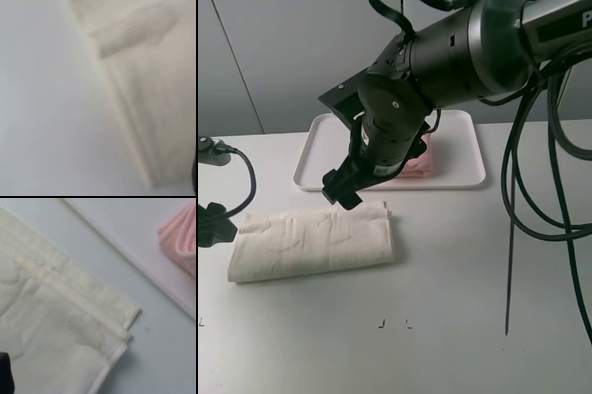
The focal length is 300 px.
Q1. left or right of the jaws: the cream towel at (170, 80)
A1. right

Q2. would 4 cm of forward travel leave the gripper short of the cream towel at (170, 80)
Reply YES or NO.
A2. YES

